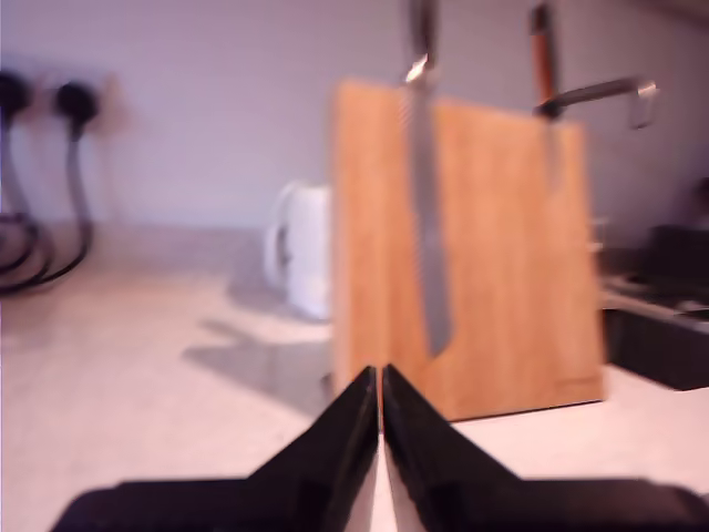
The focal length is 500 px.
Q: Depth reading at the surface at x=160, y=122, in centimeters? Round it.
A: 72 cm
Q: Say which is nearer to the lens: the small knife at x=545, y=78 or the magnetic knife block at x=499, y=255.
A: The magnetic knife block
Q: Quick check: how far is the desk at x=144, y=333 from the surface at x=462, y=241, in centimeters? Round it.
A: 34 cm
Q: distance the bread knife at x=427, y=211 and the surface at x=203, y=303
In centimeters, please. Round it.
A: 38 cm
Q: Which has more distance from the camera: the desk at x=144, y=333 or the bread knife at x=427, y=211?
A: The desk
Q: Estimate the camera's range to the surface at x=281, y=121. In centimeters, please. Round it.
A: 79 cm
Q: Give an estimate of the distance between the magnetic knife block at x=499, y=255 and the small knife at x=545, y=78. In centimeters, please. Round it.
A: 21 cm
